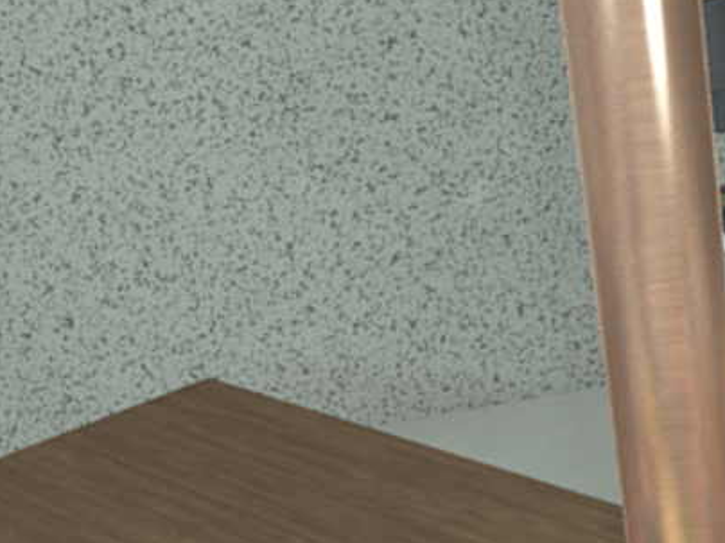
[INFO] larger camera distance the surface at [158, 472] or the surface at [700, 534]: surface at [158, 472]
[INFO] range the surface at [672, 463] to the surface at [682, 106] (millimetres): 215
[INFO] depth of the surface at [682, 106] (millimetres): 891
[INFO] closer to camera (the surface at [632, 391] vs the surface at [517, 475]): surface at [632, 391]
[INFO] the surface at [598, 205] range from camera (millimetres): 927
